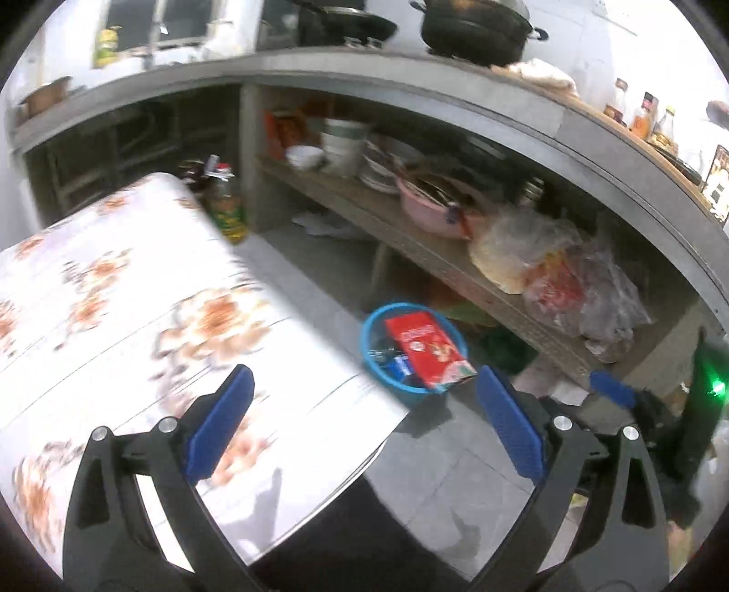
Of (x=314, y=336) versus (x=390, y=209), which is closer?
(x=314, y=336)

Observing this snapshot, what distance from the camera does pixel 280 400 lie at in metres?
0.222

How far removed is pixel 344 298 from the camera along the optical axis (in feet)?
3.259

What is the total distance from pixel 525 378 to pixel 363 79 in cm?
86.5

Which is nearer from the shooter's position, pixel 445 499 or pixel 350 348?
pixel 445 499

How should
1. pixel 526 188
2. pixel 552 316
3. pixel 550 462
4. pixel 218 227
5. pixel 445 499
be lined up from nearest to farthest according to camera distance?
1. pixel 550 462
2. pixel 552 316
3. pixel 445 499
4. pixel 526 188
5. pixel 218 227

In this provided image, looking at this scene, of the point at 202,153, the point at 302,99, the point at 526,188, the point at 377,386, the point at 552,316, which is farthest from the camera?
the point at 202,153

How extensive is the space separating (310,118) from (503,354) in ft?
3.817

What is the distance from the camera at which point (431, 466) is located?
613mm

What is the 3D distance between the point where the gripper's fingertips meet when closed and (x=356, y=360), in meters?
0.713

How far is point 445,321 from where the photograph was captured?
0.701m

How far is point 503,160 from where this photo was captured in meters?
0.715

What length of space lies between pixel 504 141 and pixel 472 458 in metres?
0.764

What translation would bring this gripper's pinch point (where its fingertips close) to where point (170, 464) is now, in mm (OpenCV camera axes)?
(-49, 9, -83)

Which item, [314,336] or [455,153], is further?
[455,153]

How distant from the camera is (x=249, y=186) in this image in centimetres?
103.4

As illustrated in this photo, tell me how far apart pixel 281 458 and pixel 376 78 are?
603 mm

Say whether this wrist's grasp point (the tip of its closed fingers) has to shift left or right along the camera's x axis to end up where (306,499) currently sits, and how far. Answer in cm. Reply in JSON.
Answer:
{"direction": "left", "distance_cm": 4.5}

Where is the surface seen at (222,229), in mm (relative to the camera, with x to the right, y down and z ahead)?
(-601, -254, 1036)

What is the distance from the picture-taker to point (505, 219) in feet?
1.800

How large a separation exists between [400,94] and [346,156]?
1.398ft

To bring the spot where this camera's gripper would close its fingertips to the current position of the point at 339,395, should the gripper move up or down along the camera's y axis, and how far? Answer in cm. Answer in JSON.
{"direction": "down", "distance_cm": 5.9}

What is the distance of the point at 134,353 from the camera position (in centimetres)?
21.4

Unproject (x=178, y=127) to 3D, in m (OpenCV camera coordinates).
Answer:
(-0.920, -0.799, 0.964)

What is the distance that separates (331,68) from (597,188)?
0.572 metres

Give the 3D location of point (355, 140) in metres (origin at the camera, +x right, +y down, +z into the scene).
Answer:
(-0.038, -0.498, 0.835)

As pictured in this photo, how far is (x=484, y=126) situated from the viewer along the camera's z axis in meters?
0.390
